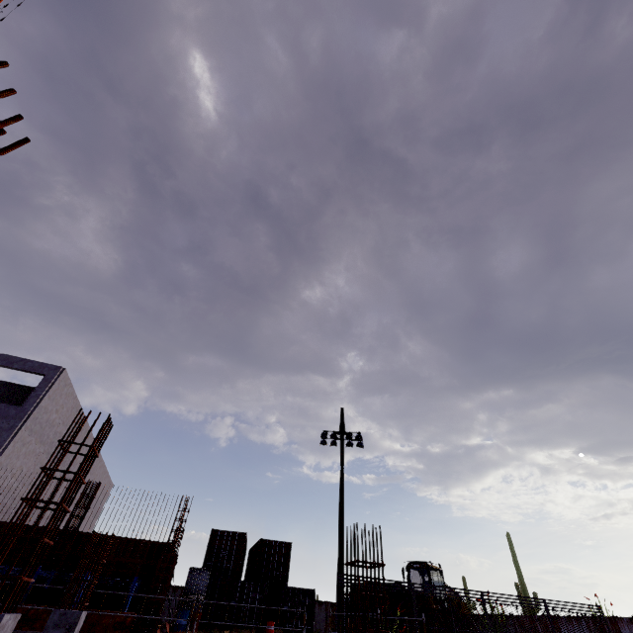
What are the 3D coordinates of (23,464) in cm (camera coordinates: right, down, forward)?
(-1760, 888, 1900)

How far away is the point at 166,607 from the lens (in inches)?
936

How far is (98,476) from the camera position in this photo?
1310 inches

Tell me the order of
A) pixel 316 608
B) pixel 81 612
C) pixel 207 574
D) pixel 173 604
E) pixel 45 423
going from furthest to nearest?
pixel 316 608 → pixel 173 604 → pixel 45 423 → pixel 207 574 → pixel 81 612

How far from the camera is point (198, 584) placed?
18.1m

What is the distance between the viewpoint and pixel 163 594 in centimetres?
1521

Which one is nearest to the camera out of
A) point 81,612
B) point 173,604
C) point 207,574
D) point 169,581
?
point 81,612

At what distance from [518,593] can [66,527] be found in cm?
4103

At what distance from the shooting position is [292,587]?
69.3 ft

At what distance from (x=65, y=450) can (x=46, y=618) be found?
12331mm

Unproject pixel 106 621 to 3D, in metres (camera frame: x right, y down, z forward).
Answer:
(-7.79, 11.31, 11.73)

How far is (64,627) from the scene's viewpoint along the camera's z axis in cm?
686

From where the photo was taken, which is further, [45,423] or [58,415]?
[58,415]

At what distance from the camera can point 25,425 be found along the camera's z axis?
18078mm

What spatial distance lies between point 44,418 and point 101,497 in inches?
915

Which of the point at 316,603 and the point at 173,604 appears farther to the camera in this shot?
the point at 316,603

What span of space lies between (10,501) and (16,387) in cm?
762

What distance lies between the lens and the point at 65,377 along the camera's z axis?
21.0 meters

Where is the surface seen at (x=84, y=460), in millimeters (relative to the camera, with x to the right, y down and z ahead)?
(-3547, 2201, 4840)

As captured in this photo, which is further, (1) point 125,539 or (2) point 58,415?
(2) point 58,415

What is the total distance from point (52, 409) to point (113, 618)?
1390 centimetres

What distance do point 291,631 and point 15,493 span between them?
18875mm

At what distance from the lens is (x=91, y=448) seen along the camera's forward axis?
497 centimetres
